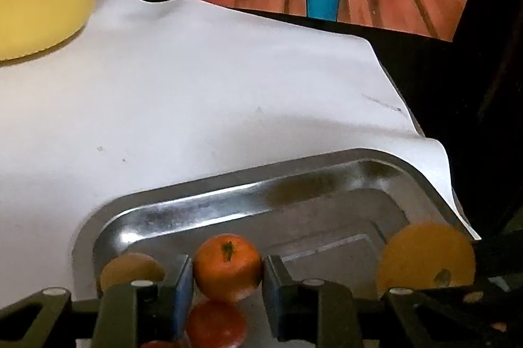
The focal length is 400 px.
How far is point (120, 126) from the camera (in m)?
0.27
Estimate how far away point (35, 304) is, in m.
0.09
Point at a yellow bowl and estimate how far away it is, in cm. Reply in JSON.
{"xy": [20, 14], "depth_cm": 27.9}
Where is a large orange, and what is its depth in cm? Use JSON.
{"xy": [227, 263], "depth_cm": 15.2}
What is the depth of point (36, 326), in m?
0.08
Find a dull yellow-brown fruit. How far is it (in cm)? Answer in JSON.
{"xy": [423, 256], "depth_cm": 14.4}
